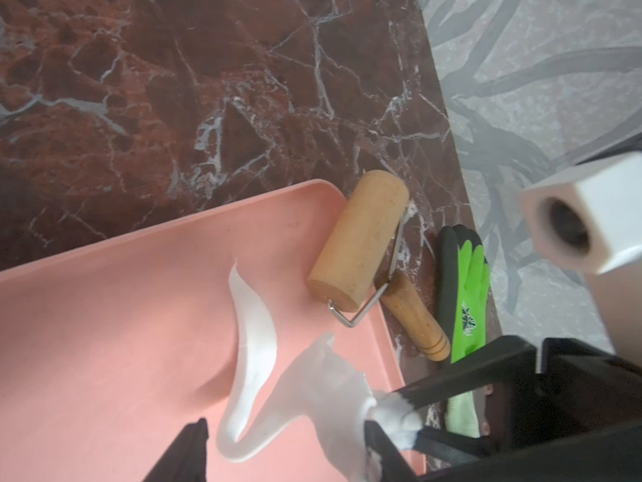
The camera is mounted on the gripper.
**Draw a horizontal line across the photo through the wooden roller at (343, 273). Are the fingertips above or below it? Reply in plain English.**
In the photo, the fingertips are below the wooden roller at (343, 273).

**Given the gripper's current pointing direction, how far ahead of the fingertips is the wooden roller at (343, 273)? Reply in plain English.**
About 11 centimeters.

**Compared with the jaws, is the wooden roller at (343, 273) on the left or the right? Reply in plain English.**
For the wooden roller at (343, 273), it's right.

